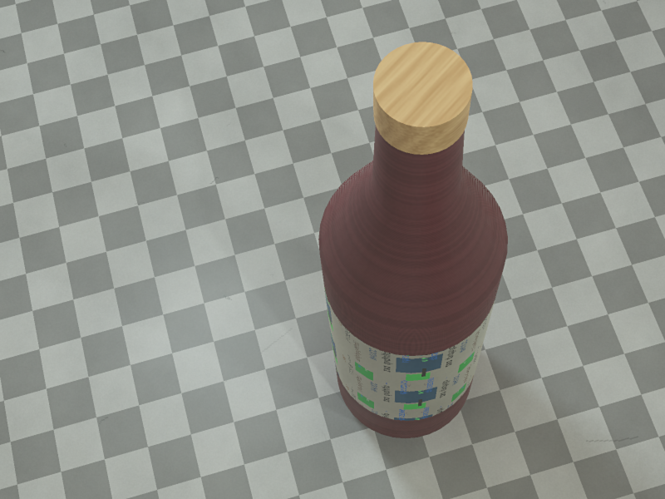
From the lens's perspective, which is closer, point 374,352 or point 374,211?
point 374,211

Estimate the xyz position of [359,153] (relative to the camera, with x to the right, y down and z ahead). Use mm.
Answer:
(17, -59, 650)

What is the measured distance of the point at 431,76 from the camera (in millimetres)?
318

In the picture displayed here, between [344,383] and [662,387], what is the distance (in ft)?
0.596

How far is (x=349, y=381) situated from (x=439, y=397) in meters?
0.046

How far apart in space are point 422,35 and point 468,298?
0.319 m

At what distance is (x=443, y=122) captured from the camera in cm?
31.1

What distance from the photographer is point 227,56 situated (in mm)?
682

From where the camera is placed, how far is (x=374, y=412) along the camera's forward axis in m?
0.543

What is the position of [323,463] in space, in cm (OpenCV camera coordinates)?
(-0.5, 11.7, 57.4)

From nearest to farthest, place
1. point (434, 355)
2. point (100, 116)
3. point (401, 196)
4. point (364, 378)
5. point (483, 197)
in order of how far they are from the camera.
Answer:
point (401, 196) → point (483, 197) → point (434, 355) → point (364, 378) → point (100, 116)

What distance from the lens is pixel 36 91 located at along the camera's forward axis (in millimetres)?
678

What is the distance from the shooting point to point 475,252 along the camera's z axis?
0.393 metres

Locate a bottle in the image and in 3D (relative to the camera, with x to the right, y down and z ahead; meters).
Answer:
(412, 252), at (0.029, 0.001, 0.380)

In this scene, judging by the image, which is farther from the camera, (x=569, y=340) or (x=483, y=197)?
(x=569, y=340)

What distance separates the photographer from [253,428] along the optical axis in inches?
22.99

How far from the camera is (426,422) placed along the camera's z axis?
0.550 meters

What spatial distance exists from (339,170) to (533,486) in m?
0.219
